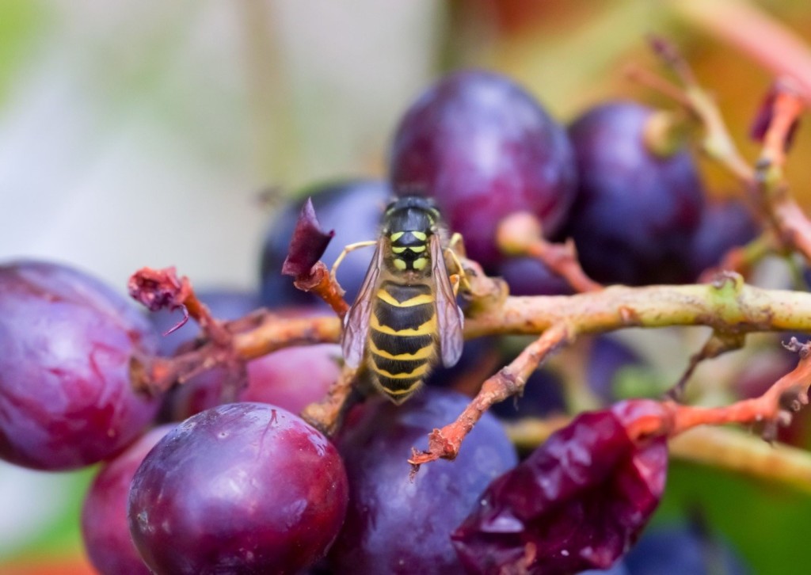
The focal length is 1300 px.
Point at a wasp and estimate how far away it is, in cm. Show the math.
Location: (404, 303)
Opposite edges: (394, 402), (413, 196)
Size in the image = √((413 − 394)² + (402 − 196)²) = 207 px
Actual size ≈ 1.4 cm
Depth = focal length × actual size / size in the image = 1300 × 1.4 / 207 = 8.8 cm
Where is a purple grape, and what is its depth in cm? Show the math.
Location: (238, 494)
Opposite edges: (128, 513), (345, 476)
Size in the image = √((345 − 128)² + (513 − 476)²) = 220 px
Actual size ≈ 1.4 cm
Depth = focal length × actual size / size in the image = 1300 × 1.4 / 220 = 8.3 cm
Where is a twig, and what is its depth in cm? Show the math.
Location: (492, 395)
Opposite edges: (412, 471), (568, 325)
Size in the image = √((568 − 412)² + (471 − 325)²) = 214 px
Actual size ≈ 1.4 cm
Depth = focal length × actual size / size in the image = 1300 × 1.4 / 214 = 8.5 cm
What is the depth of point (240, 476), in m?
0.08
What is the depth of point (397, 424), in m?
0.09
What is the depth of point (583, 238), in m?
0.13
